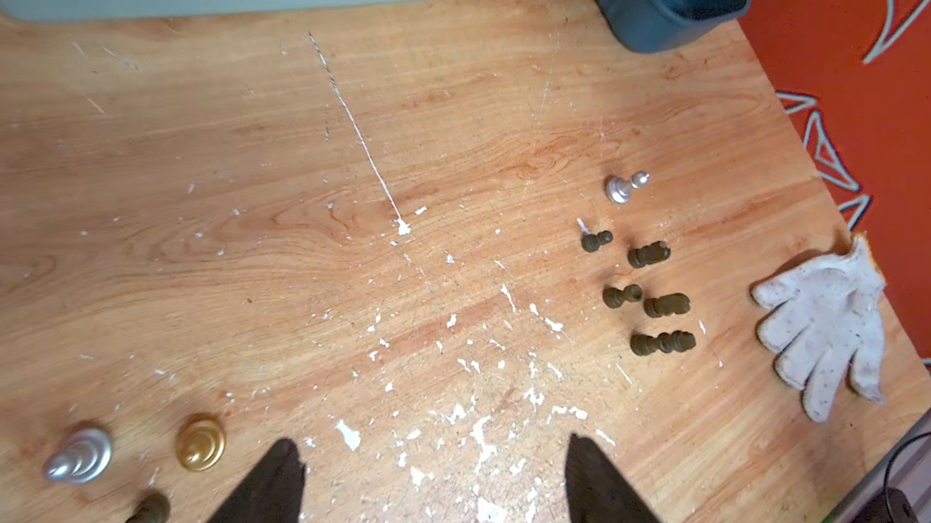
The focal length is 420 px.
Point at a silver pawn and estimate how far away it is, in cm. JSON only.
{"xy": [78, 462], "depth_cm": 22.0}
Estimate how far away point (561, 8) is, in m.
0.463
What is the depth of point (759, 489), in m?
0.367
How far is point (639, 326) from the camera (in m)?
0.376
